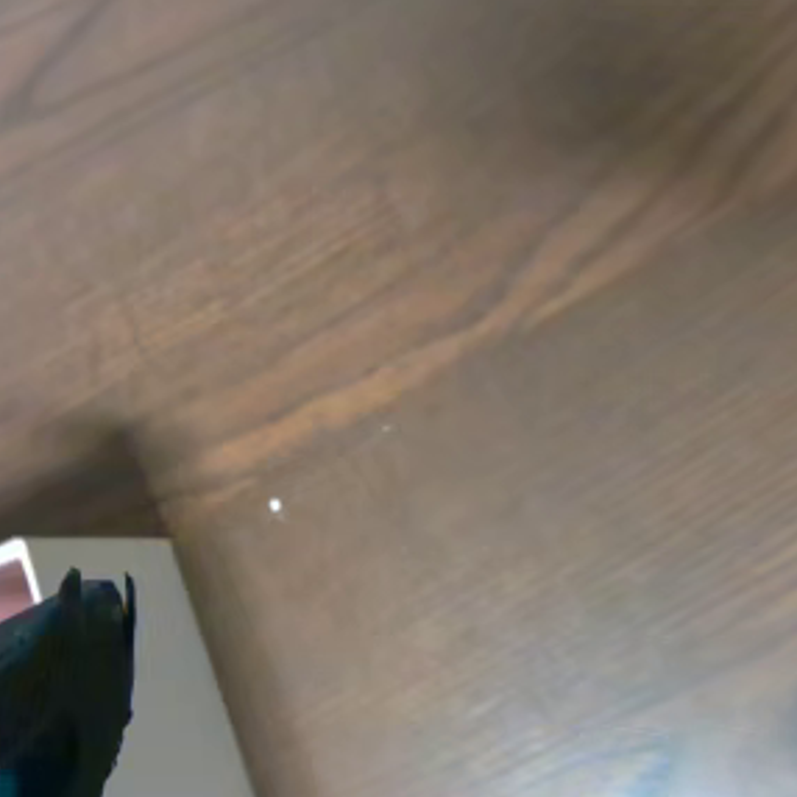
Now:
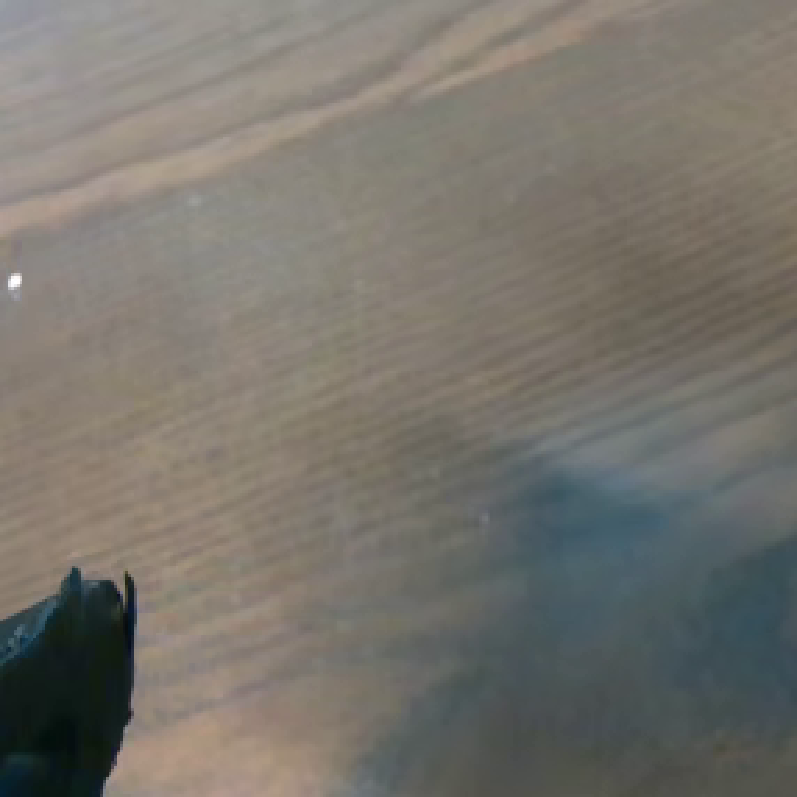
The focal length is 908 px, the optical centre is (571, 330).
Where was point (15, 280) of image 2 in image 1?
[275, 503]
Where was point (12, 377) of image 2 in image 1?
[307, 583]
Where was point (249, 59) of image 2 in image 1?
[381, 285]
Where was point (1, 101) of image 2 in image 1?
[185, 331]
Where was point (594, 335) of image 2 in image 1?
[700, 529]
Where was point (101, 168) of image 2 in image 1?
[299, 399]
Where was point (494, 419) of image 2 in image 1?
[647, 595]
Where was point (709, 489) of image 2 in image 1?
[786, 633]
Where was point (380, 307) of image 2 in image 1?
[551, 515]
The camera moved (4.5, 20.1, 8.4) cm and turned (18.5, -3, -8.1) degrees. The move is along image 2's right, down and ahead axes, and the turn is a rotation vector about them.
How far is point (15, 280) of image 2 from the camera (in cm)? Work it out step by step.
Same point in image 1: (275, 503)
Lens distortion: small
Corrected for the turn = (275, 503) rotated by (-18.5, 3, 8.1) degrees = (251, 784)
Parallax in y = 784 − 280 = 504 px
Pixels from centre = 784 − 330 = 454 px
Depth = (focal length × move down − pixels from centre × move ahead) ÷ parallax = (908 × 20.1 − 454 × 8.4) ÷ 504 = (18250.8 − 3813.6) ÷ 504 = 14437.2 ÷ 504 = 28.6 cm
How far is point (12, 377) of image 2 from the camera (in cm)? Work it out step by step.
Same point in image 1: (307, 583)
Lens distortion: small
Corrected for the turn = (307, 583) rotated by (-18.5, 3, 8.1) degrees = (262, 890)
Parallax in y = 890 − 377 = 513 px
Pixels from centre = 890 − 330 = 560 px
Depth = (focal length × move down − pixels from centre × move ahead) ÷ parallax = (908 × 20.1 − 560 × 8.4) ÷ 513 = (18250.8 − 4704) ÷ 513 = 13546.8 ÷ 513 = 26.4 cm
